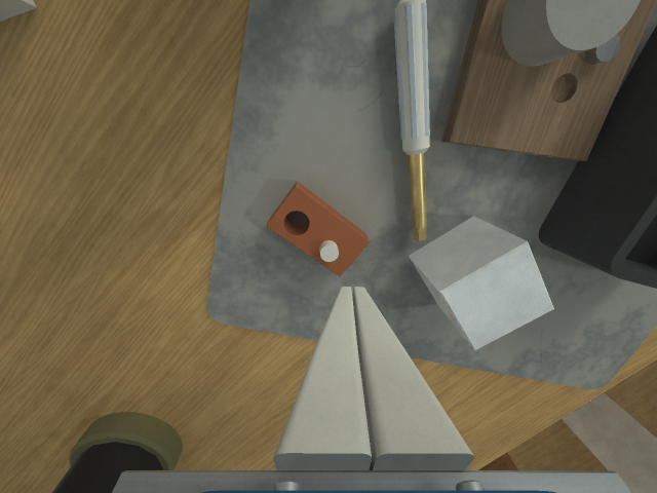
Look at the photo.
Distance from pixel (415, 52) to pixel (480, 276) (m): 0.130 meters
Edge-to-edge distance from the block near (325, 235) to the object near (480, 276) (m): 0.040 meters
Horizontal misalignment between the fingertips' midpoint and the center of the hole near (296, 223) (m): 0.026 meters
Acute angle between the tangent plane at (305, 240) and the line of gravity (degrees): 90°
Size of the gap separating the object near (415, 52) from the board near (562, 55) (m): 0.012 meters
